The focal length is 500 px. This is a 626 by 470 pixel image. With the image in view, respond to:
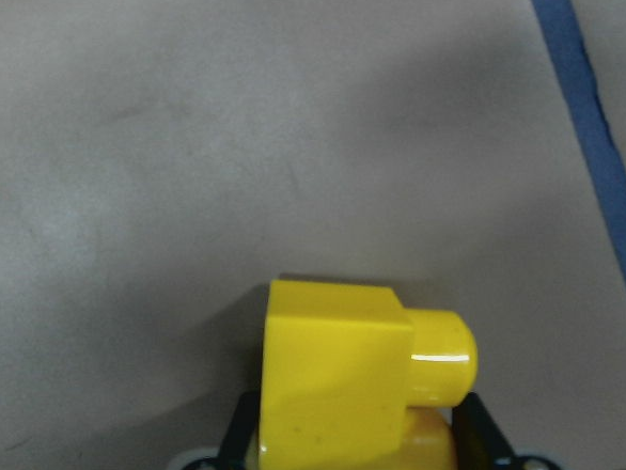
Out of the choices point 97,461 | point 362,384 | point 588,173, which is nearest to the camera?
point 362,384

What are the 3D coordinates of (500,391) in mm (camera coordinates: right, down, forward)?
(63, 53, 165)

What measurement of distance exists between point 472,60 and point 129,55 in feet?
0.326

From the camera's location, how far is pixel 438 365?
0.433ft

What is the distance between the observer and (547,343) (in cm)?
16.0

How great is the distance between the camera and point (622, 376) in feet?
0.531

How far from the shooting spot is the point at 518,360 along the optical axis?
0.531 feet

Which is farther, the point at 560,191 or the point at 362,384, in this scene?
the point at 560,191

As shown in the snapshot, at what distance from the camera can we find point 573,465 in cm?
17.0

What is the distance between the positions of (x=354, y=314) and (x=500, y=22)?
0.092 metres

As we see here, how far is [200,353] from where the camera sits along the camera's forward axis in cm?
16.6

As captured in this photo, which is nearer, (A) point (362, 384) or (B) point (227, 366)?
(A) point (362, 384)

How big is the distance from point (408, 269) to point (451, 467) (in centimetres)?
5.8

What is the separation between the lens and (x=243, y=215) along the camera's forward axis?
0.155 meters

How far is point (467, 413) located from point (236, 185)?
0.311ft

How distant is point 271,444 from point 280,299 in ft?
0.123

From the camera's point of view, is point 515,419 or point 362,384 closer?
point 362,384

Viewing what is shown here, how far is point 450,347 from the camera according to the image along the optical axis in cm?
13.4

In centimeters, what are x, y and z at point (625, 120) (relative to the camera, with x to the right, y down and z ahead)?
(9.2, -3.4, 14.3)

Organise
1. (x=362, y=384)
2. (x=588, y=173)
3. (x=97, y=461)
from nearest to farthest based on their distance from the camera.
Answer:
(x=362, y=384)
(x=588, y=173)
(x=97, y=461)

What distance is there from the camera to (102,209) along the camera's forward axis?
0.157 meters

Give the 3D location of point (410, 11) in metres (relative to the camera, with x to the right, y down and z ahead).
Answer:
(0.028, -0.063, 0.140)
